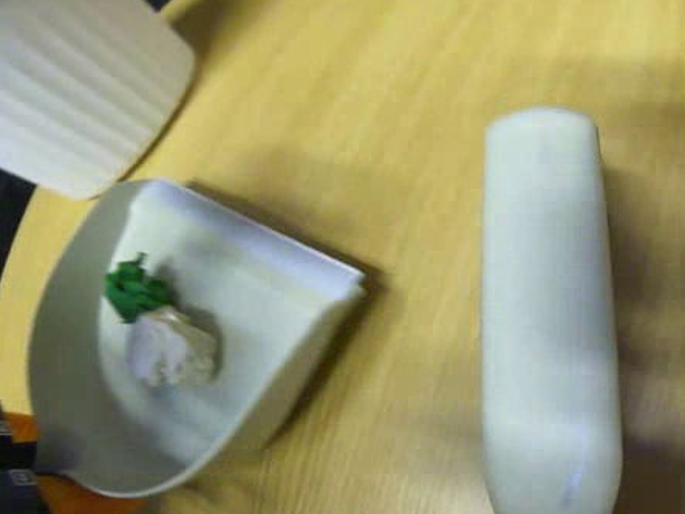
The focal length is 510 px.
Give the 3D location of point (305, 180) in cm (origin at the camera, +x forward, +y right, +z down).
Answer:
(23.0, -1.9, -4.0)

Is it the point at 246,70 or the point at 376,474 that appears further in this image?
the point at 246,70

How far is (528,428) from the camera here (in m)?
0.088

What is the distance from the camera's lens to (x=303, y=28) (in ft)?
0.955

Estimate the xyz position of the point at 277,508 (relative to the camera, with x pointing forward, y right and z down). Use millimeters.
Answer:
(184, -36, 114)

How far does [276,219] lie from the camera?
23.2 cm

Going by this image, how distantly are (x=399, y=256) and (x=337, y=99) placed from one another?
0.106 m

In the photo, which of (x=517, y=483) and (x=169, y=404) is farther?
(x=169, y=404)

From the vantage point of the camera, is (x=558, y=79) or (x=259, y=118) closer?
(x=558, y=79)

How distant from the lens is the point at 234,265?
0.233m

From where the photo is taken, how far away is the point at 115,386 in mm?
260

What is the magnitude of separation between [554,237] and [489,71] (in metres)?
0.135

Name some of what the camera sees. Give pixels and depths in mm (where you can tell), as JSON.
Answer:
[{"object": "green ball", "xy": [129, 288]}, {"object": "bin", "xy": [45, 79]}, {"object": "white ball", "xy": [169, 347], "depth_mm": 211}]

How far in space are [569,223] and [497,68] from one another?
0.436ft

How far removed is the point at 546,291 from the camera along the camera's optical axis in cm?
9.7

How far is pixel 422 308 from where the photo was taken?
0.581ft

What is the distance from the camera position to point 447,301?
17.3 cm

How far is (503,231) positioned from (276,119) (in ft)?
0.615
